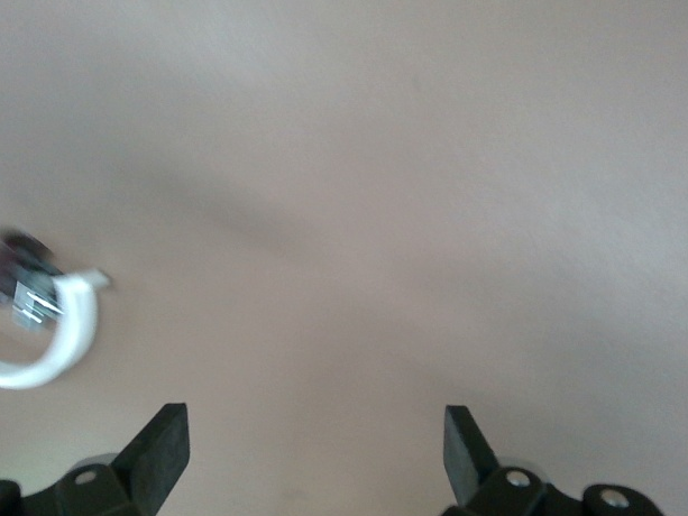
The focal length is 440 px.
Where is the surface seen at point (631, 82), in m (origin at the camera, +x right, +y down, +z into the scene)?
(0.203, -0.124, 0.307)

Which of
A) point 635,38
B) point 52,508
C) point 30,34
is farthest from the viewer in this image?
point 30,34

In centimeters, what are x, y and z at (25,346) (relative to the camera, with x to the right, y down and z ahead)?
(-30.1, 8.3, 40.5)

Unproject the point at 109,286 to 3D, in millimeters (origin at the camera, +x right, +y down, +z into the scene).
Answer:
(-207, 25, 382)

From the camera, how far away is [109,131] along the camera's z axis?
0.351 m

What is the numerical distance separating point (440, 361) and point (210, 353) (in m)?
0.203

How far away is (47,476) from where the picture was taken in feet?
1.432

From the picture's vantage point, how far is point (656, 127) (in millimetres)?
311

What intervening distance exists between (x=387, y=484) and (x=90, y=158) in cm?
38.8

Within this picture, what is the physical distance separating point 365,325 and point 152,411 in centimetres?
22.2

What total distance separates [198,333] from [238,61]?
22.8 centimetres

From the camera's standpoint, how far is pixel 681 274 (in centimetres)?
33.2

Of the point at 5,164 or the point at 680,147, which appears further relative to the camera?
the point at 5,164

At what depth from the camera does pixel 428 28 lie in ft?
1.022

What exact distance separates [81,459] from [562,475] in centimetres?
46.0

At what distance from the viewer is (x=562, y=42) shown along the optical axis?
30.5 cm

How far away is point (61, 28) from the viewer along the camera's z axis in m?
0.336

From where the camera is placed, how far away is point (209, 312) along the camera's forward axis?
378 mm

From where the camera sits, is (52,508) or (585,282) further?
(585,282)

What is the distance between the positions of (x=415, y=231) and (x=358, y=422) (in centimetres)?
18.0

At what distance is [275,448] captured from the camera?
0.403 metres

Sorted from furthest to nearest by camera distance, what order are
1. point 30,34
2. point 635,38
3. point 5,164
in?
point 5,164 > point 30,34 > point 635,38
